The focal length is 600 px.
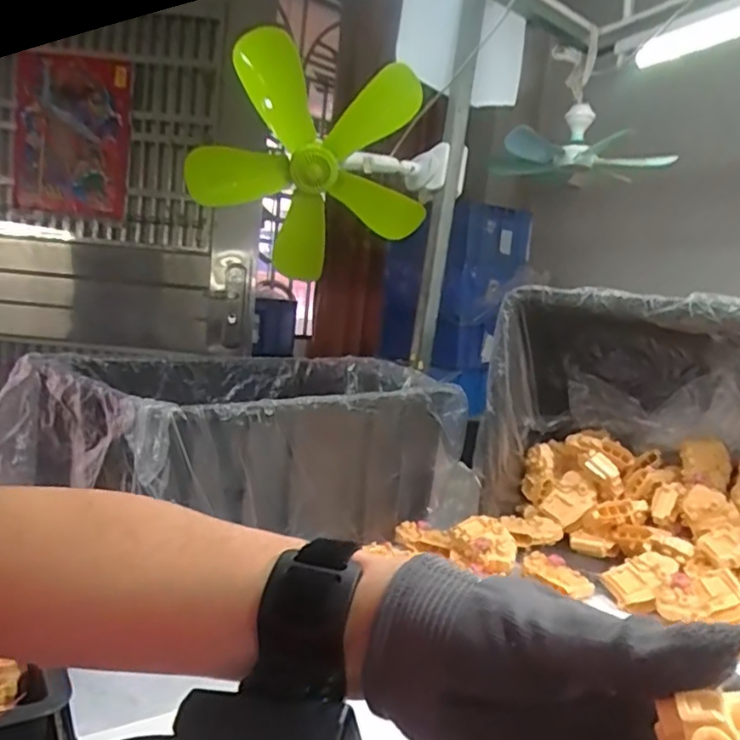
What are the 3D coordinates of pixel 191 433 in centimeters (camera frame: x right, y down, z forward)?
(-18.6, 6.6, 62.7)

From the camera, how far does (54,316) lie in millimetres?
1767

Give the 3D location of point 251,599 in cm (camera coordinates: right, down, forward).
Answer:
(-4.7, 9.1, 23.8)

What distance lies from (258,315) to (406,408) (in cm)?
130.1

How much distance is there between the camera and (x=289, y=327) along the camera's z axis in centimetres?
212.5

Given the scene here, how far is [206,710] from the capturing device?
0.737 feet

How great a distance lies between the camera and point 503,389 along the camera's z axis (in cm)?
89.9

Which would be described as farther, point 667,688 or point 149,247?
point 149,247

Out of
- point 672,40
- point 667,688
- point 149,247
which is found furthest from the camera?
point 149,247

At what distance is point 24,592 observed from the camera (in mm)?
247

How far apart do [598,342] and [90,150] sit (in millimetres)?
1385

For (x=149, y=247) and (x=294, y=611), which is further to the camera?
(x=149, y=247)

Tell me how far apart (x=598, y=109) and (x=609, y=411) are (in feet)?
2.380

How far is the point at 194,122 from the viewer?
1.576m

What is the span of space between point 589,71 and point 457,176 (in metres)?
0.437

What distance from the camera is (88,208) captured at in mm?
1656

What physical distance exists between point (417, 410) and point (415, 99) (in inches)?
18.49

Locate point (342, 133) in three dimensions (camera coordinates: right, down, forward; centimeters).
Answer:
(-4.1, -34.9, 88.7)

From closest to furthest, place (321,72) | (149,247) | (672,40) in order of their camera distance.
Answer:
(672,40) < (149,247) < (321,72)

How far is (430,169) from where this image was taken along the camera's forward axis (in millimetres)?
1109

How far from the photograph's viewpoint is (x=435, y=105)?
947 millimetres

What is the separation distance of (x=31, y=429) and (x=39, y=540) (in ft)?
1.736

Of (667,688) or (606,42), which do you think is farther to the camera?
(606,42)
